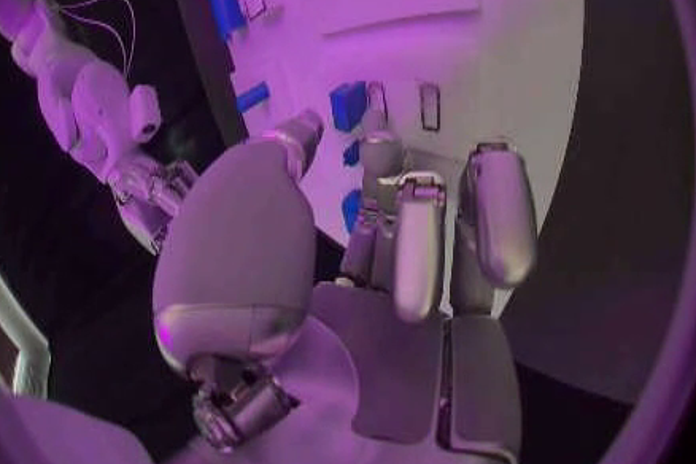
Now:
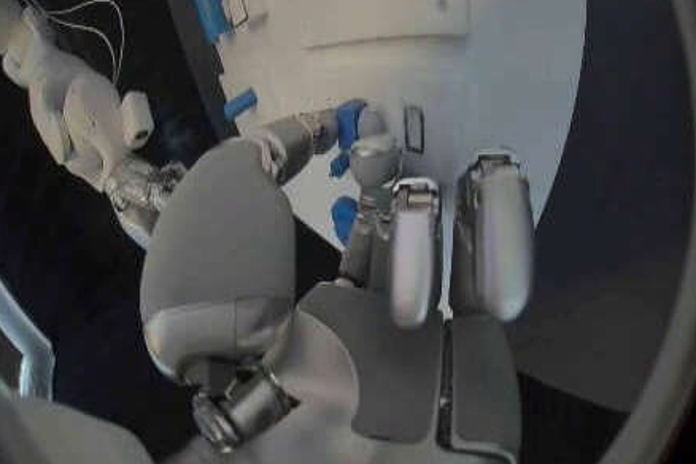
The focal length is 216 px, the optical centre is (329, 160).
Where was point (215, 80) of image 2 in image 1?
[226, 76]
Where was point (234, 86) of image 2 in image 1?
[246, 80]
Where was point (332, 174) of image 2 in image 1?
[346, 162]
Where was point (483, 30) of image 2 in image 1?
[493, 8]
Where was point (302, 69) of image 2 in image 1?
[318, 57]
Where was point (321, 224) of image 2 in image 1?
[331, 221]
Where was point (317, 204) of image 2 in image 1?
[328, 199]
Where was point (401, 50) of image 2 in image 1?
[417, 30]
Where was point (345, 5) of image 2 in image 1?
out of view
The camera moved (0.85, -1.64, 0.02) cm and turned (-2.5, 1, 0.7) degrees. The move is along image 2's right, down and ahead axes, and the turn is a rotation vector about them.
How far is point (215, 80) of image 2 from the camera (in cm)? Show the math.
Same point in image 1: (226, 76)
Lens distortion: too large to triangulate
Estimated depth: about 34.1 cm
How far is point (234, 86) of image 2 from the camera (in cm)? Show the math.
Same point in image 1: (246, 80)
Lens distortion: too large to triangulate
Estimated depth: about 28.1 cm
